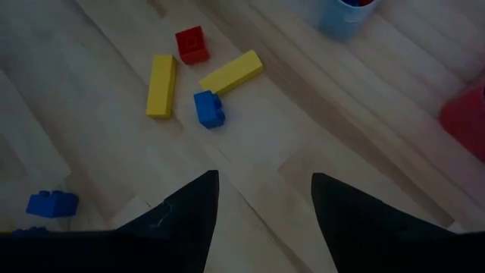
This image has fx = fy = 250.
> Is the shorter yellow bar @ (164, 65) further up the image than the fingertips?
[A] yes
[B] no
A
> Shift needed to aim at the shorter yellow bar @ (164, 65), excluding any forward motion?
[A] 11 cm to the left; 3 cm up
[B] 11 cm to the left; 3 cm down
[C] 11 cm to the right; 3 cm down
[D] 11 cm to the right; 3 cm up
A
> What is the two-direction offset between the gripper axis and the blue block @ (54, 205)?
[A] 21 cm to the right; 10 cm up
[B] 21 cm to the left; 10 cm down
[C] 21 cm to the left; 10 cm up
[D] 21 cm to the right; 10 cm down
B
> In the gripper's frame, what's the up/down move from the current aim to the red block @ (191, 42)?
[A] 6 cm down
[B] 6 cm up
B
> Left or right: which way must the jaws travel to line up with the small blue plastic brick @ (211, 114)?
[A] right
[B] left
B
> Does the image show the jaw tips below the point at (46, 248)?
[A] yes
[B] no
B
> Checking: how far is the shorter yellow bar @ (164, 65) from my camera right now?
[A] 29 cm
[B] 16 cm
A
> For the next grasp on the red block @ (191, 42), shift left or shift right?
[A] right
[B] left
B
